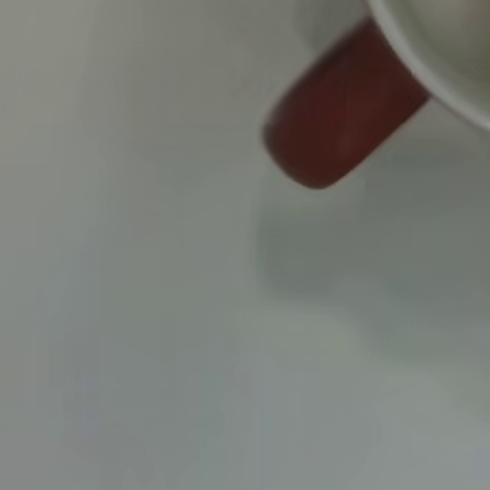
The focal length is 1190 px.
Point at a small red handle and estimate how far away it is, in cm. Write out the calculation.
Position in the image: (340, 108)
Edges: (305, 72), (375, 148)
Apparent size = sqrt((375 - 305)**2 + (148 - 72)**2) = 103 px
True size ~ 2.0 cm
Depth = focal length * true size / apparent size = 1190 * 2.0 / 103 = 23.1 cm
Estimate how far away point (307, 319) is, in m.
0.318
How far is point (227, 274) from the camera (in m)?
0.316
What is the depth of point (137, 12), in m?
0.293
